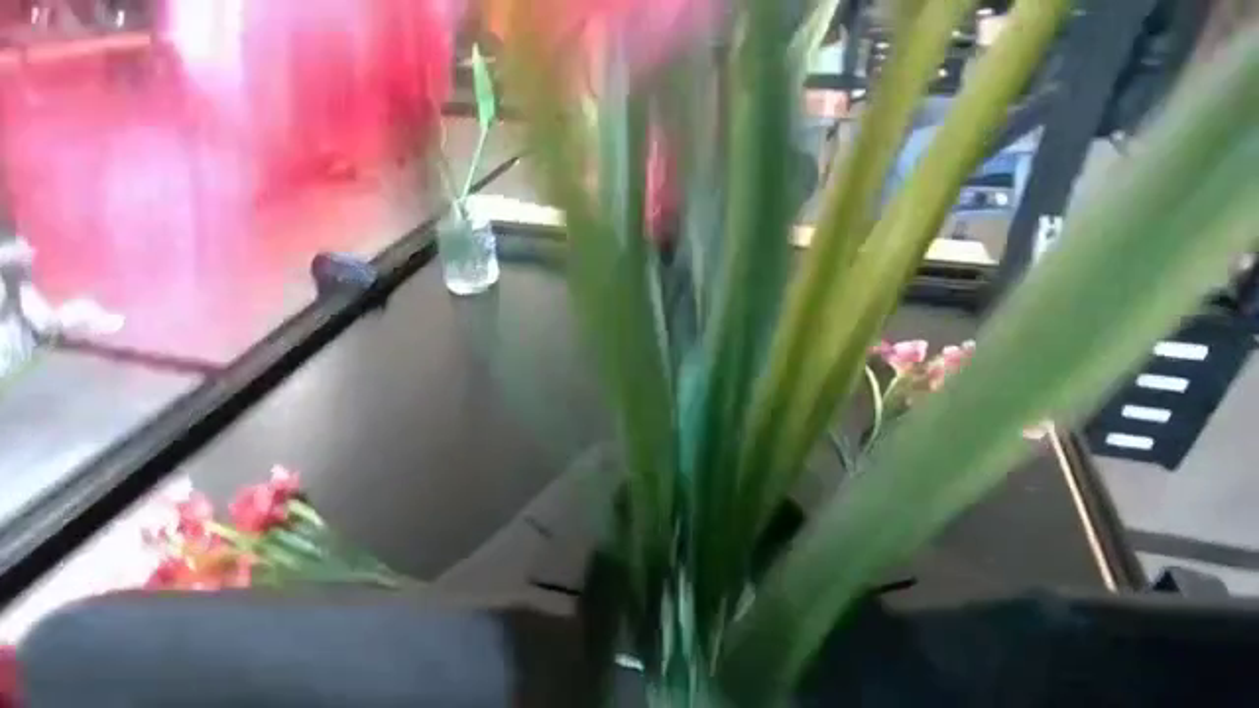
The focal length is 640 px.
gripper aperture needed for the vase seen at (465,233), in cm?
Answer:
roughly 7cm
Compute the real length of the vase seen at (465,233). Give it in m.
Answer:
roughly 0.10m
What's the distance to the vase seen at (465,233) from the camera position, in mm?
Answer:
roughly 753mm
